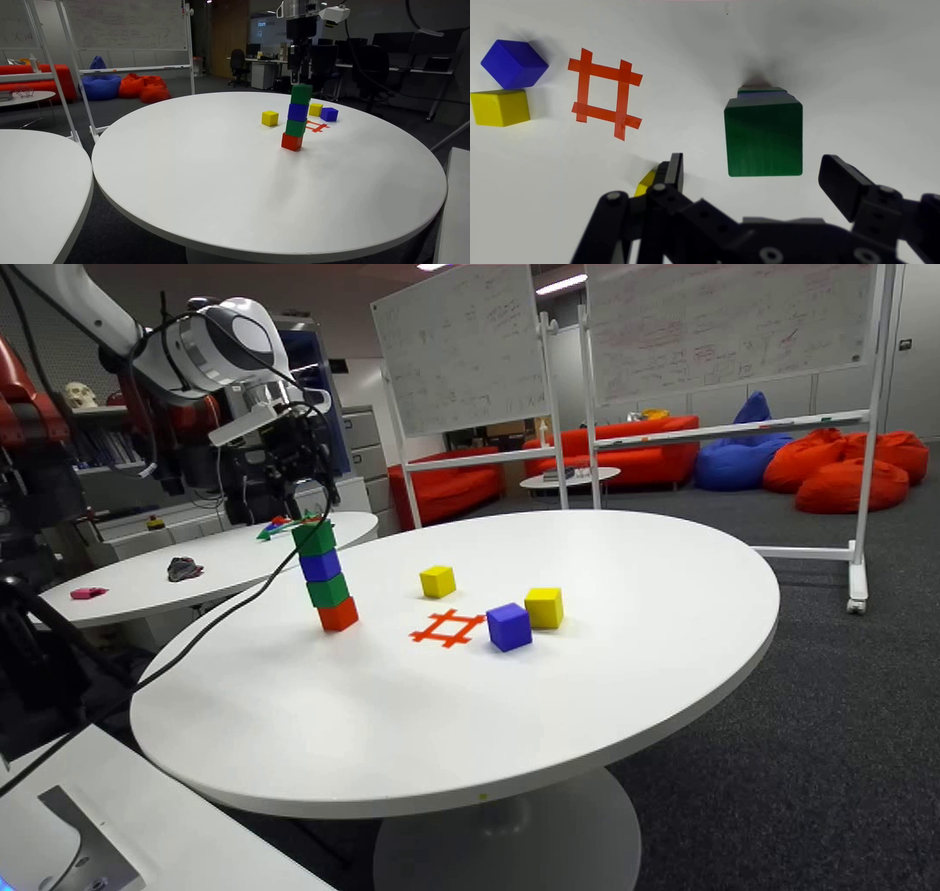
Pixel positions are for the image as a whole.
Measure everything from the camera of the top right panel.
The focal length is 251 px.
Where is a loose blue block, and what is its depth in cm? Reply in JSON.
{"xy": [513, 65], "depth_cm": 34.9}
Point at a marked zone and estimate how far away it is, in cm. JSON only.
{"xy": [604, 94], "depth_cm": 39.2}
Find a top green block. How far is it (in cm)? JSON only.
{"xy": [763, 139], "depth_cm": 16.4}
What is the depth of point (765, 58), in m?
0.342
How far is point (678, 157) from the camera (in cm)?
15.6
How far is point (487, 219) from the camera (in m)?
0.502
